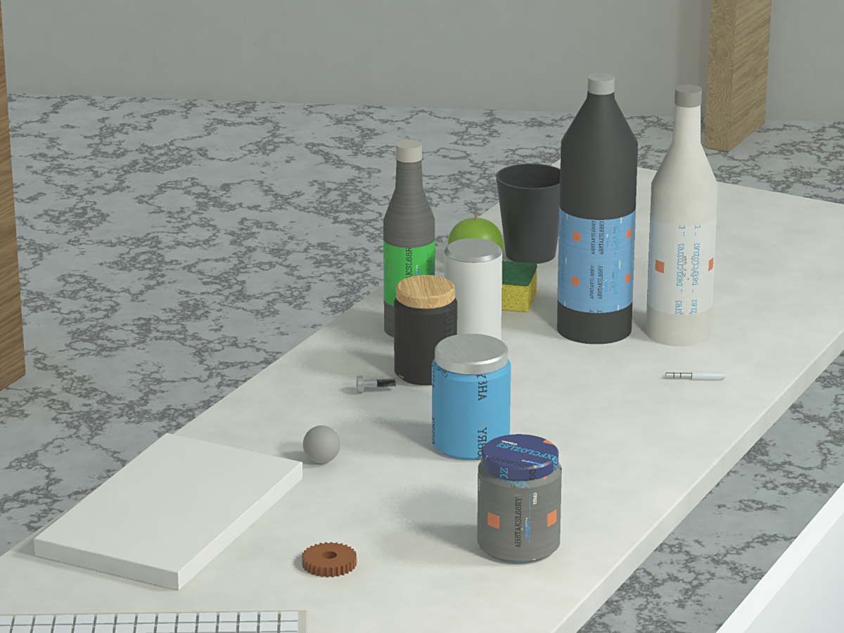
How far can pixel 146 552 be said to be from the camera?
256.6cm

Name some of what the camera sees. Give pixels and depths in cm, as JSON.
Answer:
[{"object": "cup", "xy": [529, 211], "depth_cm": 324.7}, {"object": "bolt", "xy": [373, 383], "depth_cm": 293.9}]

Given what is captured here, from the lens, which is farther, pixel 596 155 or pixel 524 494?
pixel 596 155

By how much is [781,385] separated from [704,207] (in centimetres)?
22.0

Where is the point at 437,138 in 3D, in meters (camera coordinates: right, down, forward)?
(0.035, -0.407, 6.057)

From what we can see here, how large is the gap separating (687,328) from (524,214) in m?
0.304

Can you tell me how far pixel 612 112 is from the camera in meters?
2.978

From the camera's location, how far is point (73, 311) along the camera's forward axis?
5154mm

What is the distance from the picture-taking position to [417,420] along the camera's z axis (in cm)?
288.0

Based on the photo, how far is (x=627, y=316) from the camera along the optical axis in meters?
3.071

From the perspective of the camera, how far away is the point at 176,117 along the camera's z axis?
20.324ft

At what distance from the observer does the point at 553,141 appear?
6.039 meters

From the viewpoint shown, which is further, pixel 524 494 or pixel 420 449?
pixel 420 449

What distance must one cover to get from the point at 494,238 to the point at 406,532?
680 millimetres

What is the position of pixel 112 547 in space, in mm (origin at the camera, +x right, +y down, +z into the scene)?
(-302, 225, 2576)

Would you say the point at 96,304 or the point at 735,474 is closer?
the point at 735,474

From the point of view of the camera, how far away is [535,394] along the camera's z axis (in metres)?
2.941

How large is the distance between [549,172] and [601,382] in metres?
0.423
